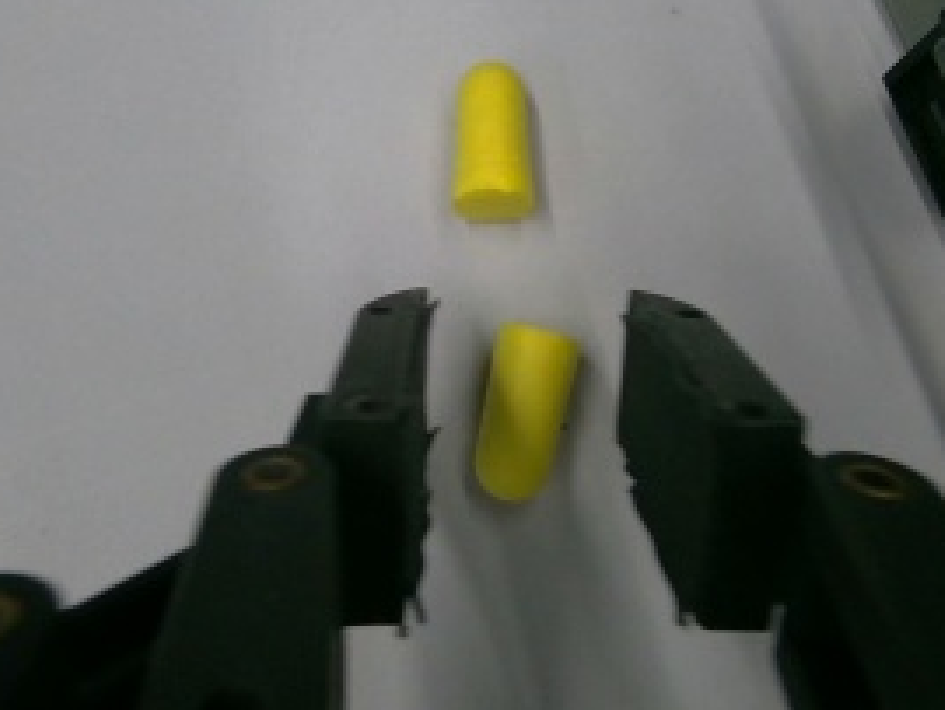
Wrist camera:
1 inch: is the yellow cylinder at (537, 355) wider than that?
No
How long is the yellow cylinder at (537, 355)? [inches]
1.0 inches
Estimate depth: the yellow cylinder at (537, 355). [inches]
4.2 inches
